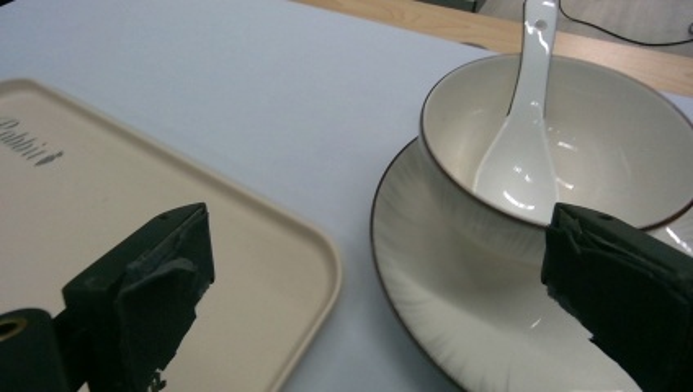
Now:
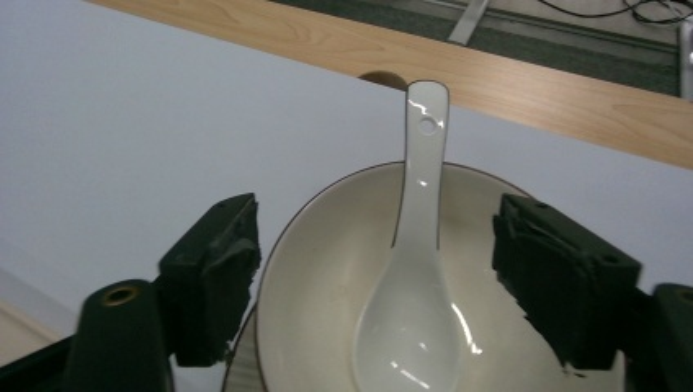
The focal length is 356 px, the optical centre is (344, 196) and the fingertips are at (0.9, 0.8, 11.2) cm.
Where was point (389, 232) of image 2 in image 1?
[505, 106]
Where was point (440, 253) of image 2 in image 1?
[545, 122]
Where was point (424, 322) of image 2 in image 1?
[529, 164]
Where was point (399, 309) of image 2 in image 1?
[511, 155]
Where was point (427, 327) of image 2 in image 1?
[532, 167]
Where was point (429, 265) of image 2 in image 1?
[536, 129]
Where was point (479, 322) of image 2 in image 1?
[572, 170]
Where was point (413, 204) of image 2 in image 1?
[526, 83]
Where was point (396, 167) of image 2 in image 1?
[513, 58]
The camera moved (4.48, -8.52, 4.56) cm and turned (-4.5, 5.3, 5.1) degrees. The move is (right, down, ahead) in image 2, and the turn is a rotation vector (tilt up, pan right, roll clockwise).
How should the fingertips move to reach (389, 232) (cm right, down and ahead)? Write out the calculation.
Match in image 1: (505, 106)
Lens distortion: small
Corrected for the turn = (505, 106) rotated by (4.5, -5.3, -5.1) degrees = (461, 67)
Parallax in y = 67 − 232 = -165 px
Pixels from centre = 67 − 196 = -129 px
Depth = (focal length × move down − pixels from centre × move ahead) / parallax = (356 × (-8.52) − (-129) × 4.56) / (-165) = (-3033.12 − (-588.24)) / (-165) = -2444.88 / (-165) = 14.8 cm
Right of the camera = (x − centre x) × depth / focal length = (389 − 344) × 14.8 / 356 = 1.9 cm
Down from the camera = (y − centre y) × depth / focal length = (232 − 196) × 14.8 / 356 = 1.5 cm
From the fingertips = (right, down, depth) − fingertips = (1.9, 1.5, 14.8) − (0.9, 0.8, 11.2) = (1.0, 0.7, 3.6) cm
Between the fingers? no
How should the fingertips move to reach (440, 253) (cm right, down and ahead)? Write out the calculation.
Match in image 1: (545, 122)
Lens distortion: small
Corrected for the turn = (545, 122) rotated by (4.5, -5.3, -5.1) degrees = (499, 81)
Parallax in y = 81 − 253 = -172 px
Pixels from centre = 81 − 196 = -115 px
Depth = (focal length × move down − pixels from centre × move ahead) / parallax = (356 × (-8.52) − (-115) × 4.56) / (-172) = (-3033.12 − (-524.4)) / (-172) = -2508.72 / (-172) = 14.6 cm
Right of the camera = (x − centre x) × depth / focal length = (440 − 344) × 14.6 / 356 = 3.9 cm
Down from the camera = (y − centre y) × depth / focal length = (253 − 196) × 14.6 / 356 = 2.3 cm
From the fingertips = (right, down, depth) − fingertips = (3.9, 2.3, 14.6) − (0.9, 0.8, 11.2) = (3.0, 1.5, 3.4) cm
Between the fingers? no
